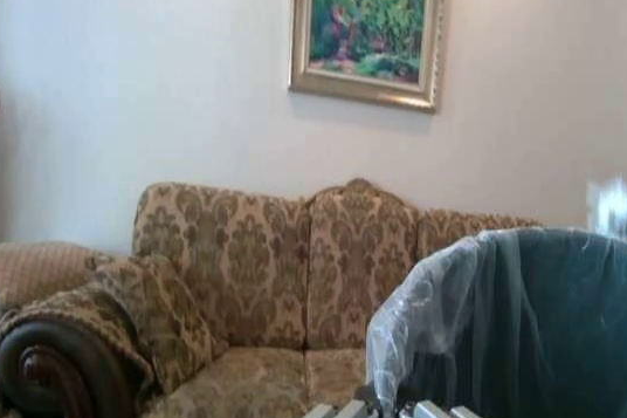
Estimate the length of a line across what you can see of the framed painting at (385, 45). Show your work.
True span ~ 79.9 cm
Opposite edges: (293, 41), (440, 48)
Span in the image = sqrt((440 - 293)**2 + (48 - 41)**2) = 147 px
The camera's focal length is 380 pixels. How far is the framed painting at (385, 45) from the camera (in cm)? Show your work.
Distance = focal length * true span / span in the image = 380 * 79.9 / 147 = 206.5 cm
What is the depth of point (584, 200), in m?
2.28
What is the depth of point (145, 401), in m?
1.17
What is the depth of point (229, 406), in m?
1.18
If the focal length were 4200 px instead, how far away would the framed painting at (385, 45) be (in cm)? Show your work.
Distance = focal length * true span / span in the image = 4200 * 79.9 / 147 = 2282.9 cm
